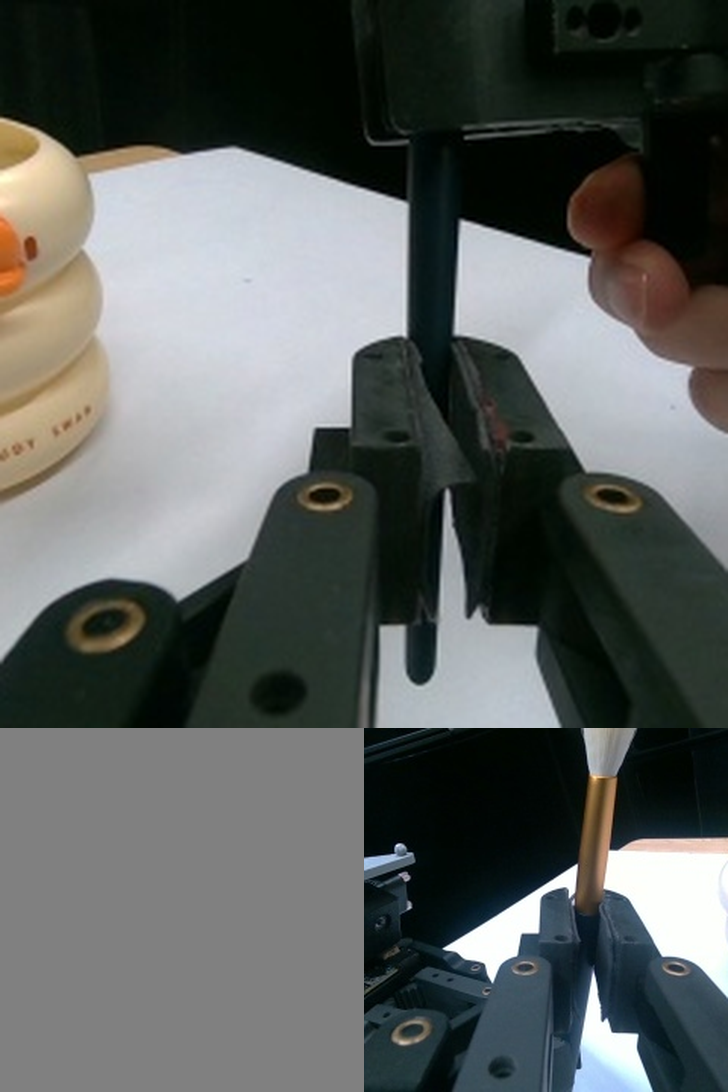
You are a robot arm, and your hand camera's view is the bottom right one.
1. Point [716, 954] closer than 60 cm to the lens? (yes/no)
Yes.
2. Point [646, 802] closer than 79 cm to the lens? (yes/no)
No.
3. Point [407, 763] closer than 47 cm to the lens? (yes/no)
No.
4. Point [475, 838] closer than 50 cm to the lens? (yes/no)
No.
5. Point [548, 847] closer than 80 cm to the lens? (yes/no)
No.
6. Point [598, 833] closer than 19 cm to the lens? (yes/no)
Yes.
